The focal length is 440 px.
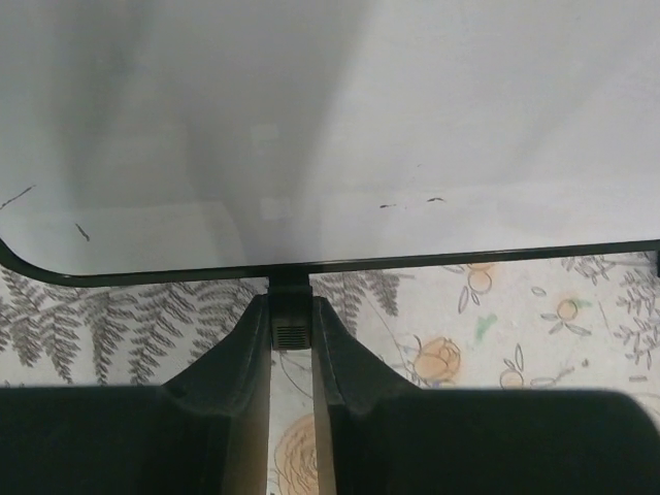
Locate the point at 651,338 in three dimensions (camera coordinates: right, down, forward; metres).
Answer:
(0.132, 0.038, 0.189)

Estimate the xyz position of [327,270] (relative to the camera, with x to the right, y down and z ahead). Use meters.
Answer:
(-0.001, 0.008, 0.144)

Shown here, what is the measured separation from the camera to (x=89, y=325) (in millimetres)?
151

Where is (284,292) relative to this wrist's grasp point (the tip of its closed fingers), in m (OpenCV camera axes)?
(-0.003, -0.006, -0.008)

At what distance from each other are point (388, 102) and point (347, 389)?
56 mm

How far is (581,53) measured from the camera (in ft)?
0.288

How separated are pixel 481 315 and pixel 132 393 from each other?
0.531 feet

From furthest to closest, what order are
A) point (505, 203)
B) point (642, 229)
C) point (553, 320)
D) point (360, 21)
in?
point (553, 320) → point (642, 229) → point (505, 203) → point (360, 21)

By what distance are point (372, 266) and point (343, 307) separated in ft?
0.093

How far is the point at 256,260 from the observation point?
5.34 inches

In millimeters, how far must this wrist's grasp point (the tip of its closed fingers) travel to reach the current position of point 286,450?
57

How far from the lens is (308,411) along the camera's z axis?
0.164 m

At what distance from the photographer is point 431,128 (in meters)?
0.098

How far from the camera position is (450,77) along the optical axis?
3.46 inches

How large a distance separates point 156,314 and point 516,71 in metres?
0.132

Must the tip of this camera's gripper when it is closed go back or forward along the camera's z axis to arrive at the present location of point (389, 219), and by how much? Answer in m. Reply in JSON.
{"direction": "back", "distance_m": 0.024}

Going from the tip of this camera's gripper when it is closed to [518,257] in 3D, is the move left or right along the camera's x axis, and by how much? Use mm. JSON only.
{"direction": "right", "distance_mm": 74}

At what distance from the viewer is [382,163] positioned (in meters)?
0.105

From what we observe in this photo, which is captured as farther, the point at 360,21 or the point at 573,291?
the point at 573,291

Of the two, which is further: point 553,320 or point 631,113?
point 553,320

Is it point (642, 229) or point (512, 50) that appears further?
point (642, 229)

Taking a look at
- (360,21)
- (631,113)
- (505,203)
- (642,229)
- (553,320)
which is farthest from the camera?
(553,320)

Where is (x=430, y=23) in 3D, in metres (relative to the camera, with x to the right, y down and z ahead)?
(0.017, -0.039, 0.078)

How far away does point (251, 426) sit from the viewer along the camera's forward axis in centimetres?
7.0

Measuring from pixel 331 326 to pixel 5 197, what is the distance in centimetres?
8.6

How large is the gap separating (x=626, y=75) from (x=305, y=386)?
0.430 ft

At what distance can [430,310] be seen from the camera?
17.3cm
